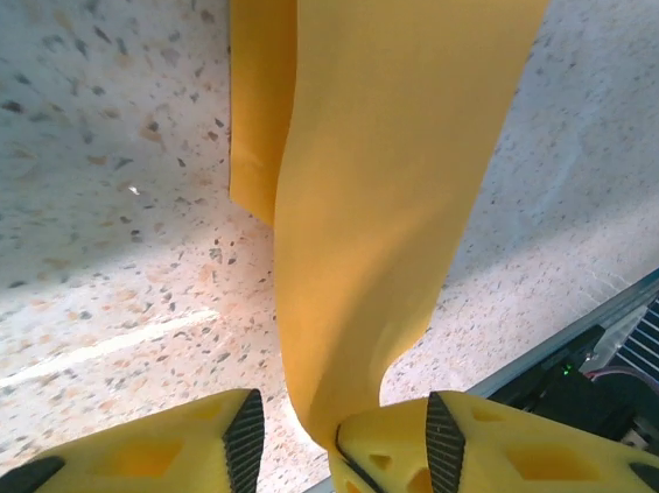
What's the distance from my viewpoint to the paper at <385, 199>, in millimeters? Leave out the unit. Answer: 138
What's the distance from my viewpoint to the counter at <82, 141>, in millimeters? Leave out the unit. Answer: 85
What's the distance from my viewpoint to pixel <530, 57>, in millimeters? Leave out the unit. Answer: 150
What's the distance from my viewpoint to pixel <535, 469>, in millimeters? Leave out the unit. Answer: 70
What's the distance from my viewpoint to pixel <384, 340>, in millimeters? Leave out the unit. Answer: 177
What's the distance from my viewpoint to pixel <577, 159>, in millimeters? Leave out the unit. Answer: 219
